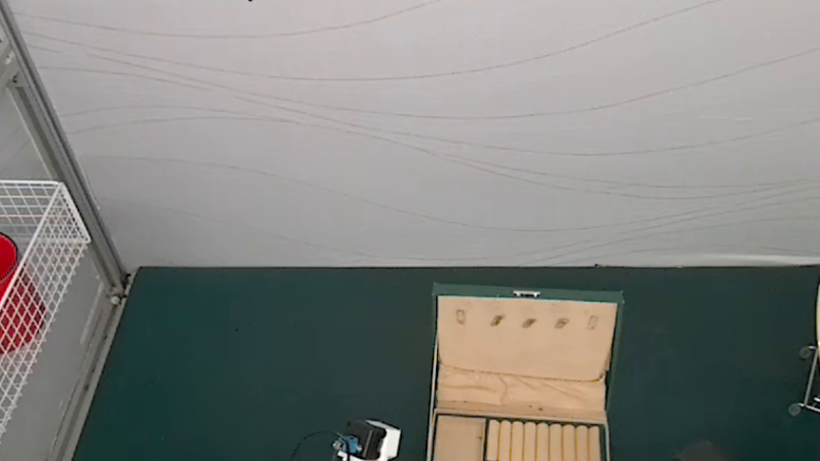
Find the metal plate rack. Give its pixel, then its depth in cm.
(815, 401), 104.0 cm
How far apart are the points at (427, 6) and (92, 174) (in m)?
0.548
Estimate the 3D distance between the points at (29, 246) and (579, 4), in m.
0.663
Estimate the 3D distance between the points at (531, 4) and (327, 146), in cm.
33.9
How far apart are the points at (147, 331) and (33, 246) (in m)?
0.464
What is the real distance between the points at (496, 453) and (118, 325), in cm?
62.2
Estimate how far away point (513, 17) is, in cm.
94.8
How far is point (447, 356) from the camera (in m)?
0.992
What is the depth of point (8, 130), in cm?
99.6
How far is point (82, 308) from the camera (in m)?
1.212
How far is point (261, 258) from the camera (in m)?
1.247
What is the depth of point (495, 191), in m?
1.150
